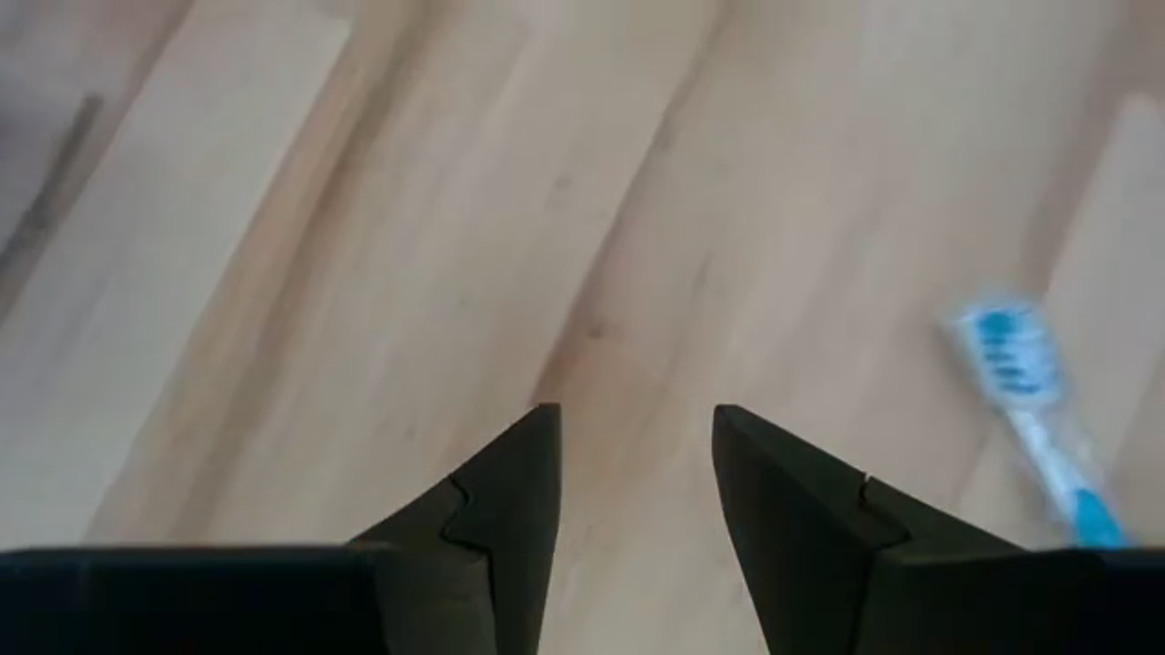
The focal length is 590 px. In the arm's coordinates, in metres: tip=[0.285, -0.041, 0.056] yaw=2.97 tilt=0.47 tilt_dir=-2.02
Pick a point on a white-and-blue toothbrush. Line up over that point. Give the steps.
White-and-blue toothbrush: pixel (1002, 328)
Going straight down, the gripper lands at: (593, 419)
Gap right in the picture ≈ 0.121 m
Gap up in the picture ≈ 0.026 m
Picture right, in the arm's axes = (cos(yaw), sin(yaw)) = (cos(2.97), sin(2.97)) = (-0.985, 0.171)
Picture up, in the arm's axes = (-sin(yaw), cos(yaw)) = (-0.171, -0.985)
Move = gap right · picture right + gap up · picture up = 0.121 · (-0.985, 0.171) + 0.026 · (-0.171, -0.985) = (-0.124, -0.005) m
New position = tip + move = (0.285, -0.041) + (-0.124, -0.005) = (0.161, -0.046) m
Distance to move = √((-0.124)² + (-0.005)²) = 0.124 m
Lined up before the move (within 0.02 m)? 0.124 ≥ 0.02, so no
